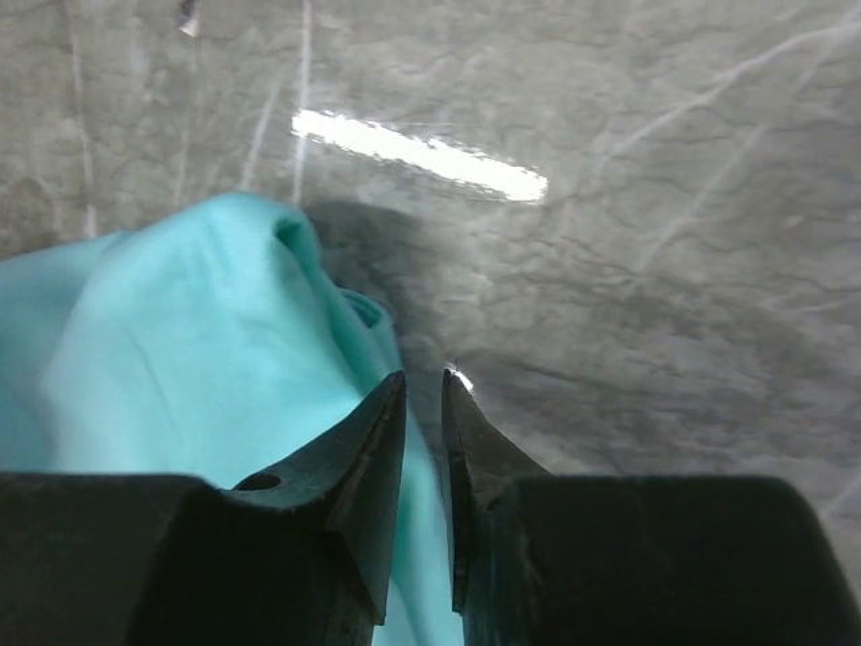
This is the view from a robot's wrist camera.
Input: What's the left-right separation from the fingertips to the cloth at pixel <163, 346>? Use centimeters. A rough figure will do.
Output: left by 8 centimeters
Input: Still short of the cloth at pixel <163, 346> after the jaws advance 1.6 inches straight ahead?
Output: no
